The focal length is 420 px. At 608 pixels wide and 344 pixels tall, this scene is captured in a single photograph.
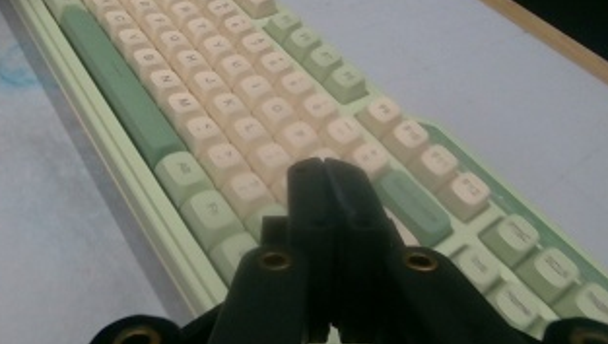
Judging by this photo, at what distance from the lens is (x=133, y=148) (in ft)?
0.603

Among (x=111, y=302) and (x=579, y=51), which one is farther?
(x=579, y=51)

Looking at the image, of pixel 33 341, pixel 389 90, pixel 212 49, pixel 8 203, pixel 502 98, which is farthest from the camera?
pixel 502 98

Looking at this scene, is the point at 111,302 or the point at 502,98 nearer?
the point at 111,302

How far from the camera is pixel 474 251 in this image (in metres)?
0.171

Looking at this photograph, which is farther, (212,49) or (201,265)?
(212,49)

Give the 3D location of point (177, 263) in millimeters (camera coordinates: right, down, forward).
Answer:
(-48, 34, 157)

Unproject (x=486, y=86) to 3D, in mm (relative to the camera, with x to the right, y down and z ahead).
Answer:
(138, -64, 325)

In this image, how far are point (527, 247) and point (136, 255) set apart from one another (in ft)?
0.530

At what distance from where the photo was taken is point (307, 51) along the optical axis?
0.239 metres

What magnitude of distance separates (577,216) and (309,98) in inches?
6.92

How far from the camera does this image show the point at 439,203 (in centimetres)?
19.2

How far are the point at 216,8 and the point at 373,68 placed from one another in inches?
4.68

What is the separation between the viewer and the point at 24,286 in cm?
15.5

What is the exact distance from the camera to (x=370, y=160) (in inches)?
7.59

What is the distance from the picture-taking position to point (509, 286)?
16.3 cm

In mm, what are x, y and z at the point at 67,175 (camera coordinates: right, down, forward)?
(-110, 2, 192)

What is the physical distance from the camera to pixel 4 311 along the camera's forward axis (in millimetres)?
148

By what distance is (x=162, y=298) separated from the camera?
0.165 metres

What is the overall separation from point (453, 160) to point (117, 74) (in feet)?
0.538

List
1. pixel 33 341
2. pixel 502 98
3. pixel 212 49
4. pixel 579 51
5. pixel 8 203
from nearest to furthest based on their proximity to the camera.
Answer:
1. pixel 33 341
2. pixel 8 203
3. pixel 212 49
4. pixel 502 98
5. pixel 579 51

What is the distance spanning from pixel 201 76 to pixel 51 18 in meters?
0.098

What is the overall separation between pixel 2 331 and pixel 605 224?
30.7 cm
